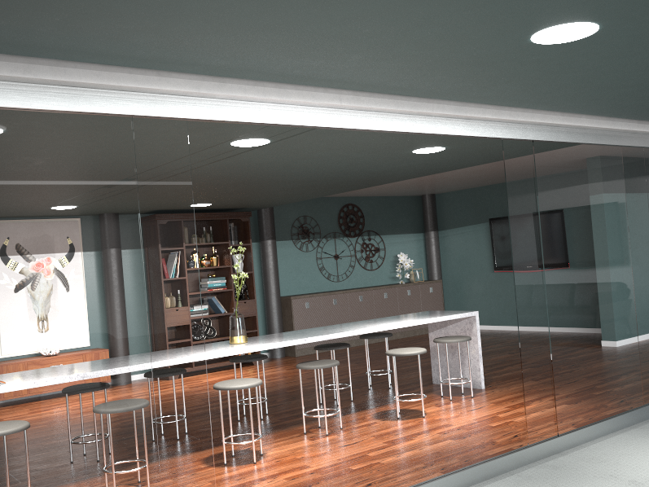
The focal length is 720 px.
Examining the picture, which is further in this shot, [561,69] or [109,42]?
[561,69]

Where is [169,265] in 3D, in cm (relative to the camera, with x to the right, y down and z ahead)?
(-62, 9, 290)

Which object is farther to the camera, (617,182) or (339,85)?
(617,182)

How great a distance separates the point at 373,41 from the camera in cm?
265

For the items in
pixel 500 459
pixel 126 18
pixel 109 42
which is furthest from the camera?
pixel 500 459

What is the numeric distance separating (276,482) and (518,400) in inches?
99.4

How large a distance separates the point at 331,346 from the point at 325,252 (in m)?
4.51

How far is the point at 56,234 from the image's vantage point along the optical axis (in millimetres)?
2624

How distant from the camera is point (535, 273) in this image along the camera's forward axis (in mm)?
4320

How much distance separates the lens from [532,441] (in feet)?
13.8

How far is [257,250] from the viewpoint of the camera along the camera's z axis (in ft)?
32.9

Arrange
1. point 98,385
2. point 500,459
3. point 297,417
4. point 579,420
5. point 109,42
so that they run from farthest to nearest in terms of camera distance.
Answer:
point 297,417, point 579,420, point 500,459, point 98,385, point 109,42

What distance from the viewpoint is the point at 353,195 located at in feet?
36.2

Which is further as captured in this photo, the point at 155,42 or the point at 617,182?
the point at 617,182

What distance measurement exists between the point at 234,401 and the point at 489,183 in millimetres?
5716

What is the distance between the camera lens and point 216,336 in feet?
30.5

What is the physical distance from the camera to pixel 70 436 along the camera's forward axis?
2.60m

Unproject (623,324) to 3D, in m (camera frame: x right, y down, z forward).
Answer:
(2.00, 0.54, 4.84)

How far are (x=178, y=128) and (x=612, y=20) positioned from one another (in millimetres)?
1708

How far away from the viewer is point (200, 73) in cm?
288

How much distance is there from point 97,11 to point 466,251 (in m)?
9.86

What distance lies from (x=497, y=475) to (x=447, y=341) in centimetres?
216

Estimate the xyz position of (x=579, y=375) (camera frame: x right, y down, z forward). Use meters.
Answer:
(1.59, 0.82, 4.50)
